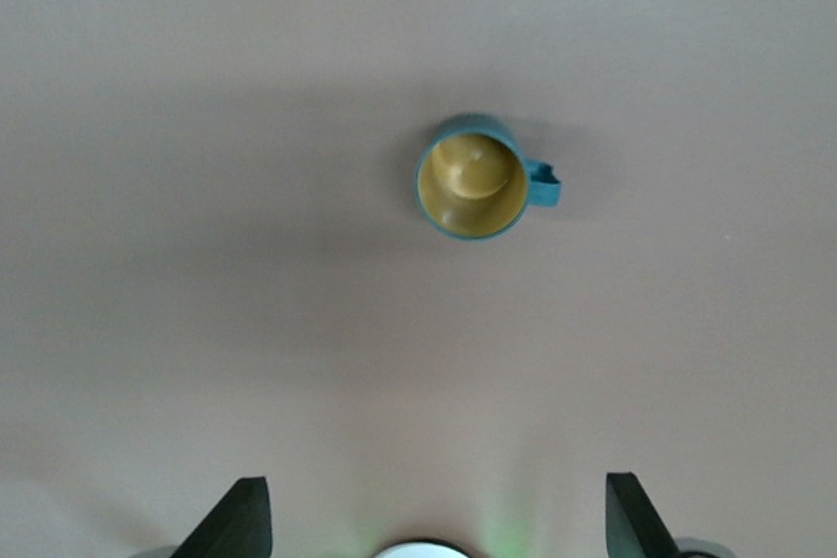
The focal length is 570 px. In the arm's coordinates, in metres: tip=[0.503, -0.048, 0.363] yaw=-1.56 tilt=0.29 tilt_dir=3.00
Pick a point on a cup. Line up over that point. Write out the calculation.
Cup: at (477, 182)
Going straight down, the gripper lands at: (477, 183)
Error right in the picture ≈ 0.000 m
Error up in the picture ≈ 0.001 m
Picture right, in the arm's axes = (cos(yaw), sin(yaw)) = (cos(-1.56), sin(-1.56)) = (0.011, -1.000)
Picture up, in the arm's axes = (-sin(yaw), cos(yaw)) = (1.000, 0.011)
Move = error right × picture right + error up × picture up = 0.000 × (0.011, -1.000) + 0.001 × (1.000, 0.011) = (0.001, 0.000) m
New position = tip + move = (0.503, -0.048) + (0.001, 0.000) = (0.504, -0.048) m
Length of the move = √(0.001² + 0.000²) = 0.001 m
Lined up to begin with (within 0.02 m)? 0.001 < 0.02, so yes
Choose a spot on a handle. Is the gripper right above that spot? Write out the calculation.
Handle: at (546, 186)
Going straight down, the gripper lands at: (477, 183)
Error right in the picture ≈ 0.055 m
Error up in the picture ≈ 0.011 m
Picture right, in the arm's axes = (cos(yaw), sin(yaw)) = (cos(-1.56), sin(-1.56)) = (0.011, -1.000)
Picture up, in the arm's axes = (-sin(yaw), cos(yaw)) = (1.000, 0.011)
Move = error right × picture right + error up × picture up = 0.055 × (0.011, -1.000) + 0.011 × (1.000, 0.011) = (0.012, -0.055) m
New position = tip + move = (0.503, -0.048) + (0.012, -0.055) = (0.515, -0.103) m
Length of the move = √(0.012² + (-0.055)²) = 0.056 m
Lined up (within 0.02 m)? 0.056 ≥ 0.02, so no
